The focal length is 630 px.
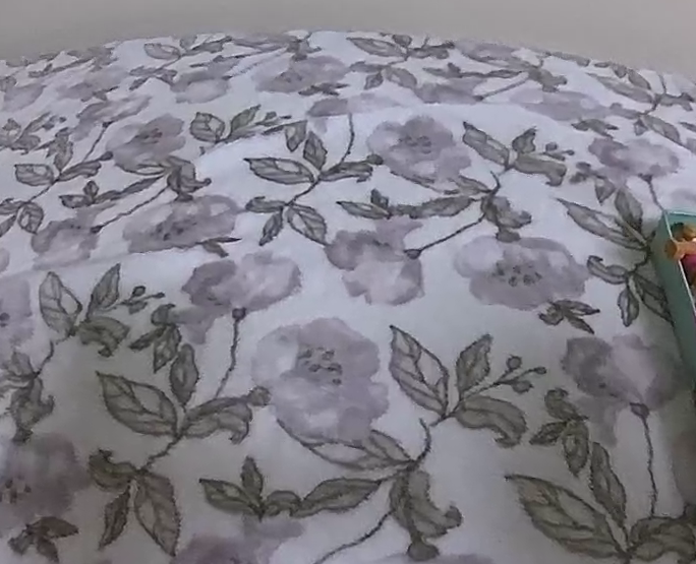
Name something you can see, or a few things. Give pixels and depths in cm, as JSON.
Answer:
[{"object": "floral cloth", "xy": [229, 370], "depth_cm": 31.3}]

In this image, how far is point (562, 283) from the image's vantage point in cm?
34.0

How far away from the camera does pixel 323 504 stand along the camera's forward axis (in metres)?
0.260

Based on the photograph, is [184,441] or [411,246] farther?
[411,246]

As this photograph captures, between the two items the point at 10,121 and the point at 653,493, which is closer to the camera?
the point at 653,493

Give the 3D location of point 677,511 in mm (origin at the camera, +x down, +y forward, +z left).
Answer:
(99, 244, -152)

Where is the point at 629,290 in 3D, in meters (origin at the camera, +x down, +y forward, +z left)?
(-0.001, 0.335, -0.160)

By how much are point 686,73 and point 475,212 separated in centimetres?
32.0

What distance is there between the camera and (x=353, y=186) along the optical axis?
40.5 cm

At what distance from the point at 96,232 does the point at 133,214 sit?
0.092ft

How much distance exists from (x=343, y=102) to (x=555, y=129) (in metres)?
0.162

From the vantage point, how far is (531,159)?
0.415 m

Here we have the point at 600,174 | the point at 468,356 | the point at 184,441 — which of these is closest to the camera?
the point at 184,441

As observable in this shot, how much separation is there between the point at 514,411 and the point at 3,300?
307 millimetres

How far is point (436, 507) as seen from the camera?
10.07 inches

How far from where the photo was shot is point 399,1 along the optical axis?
1.801ft

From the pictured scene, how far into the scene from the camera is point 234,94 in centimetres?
50.3

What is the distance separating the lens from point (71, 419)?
29.9 centimetres
